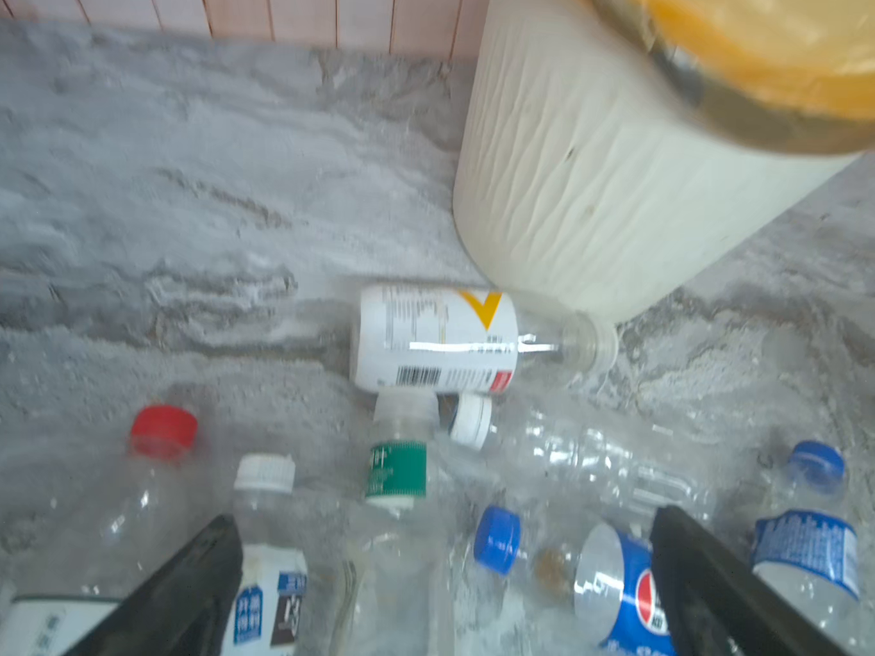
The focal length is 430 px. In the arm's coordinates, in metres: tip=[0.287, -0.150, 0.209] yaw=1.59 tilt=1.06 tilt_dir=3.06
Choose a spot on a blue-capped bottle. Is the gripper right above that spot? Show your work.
Blue-capped bottle: at (806, 560)
Where the gripper would land: (382, 575)
Error right in the picture ≈ 0.242 m
Error up in the picture ≈ 0.004 m
Picture right, in the arm's axes = (cos(yaw), sin(yaw)) = (cos(1.59), sin(1.59)) = (-0.019, 1.000)
Picture up, in the arm's axes = (-sin(yaw), cos(yaw)) = (-1.000, -0.019)
Move = error right × picture right + error up × picture up = 0.242 × (-0.019, 1.000) + 0.004 × (-1.000, -0.019) = (-0.009, 0.242) m
New position = tip + move = (0.287, -0.150) + (-0.009, 0.242) = (0.278, 0.092) m
Distance to move = √((-0.009)² + 0.242²) = 0.242 m
Lined up (within 0.02 m)? 0.242 ≥ 0.02, so no
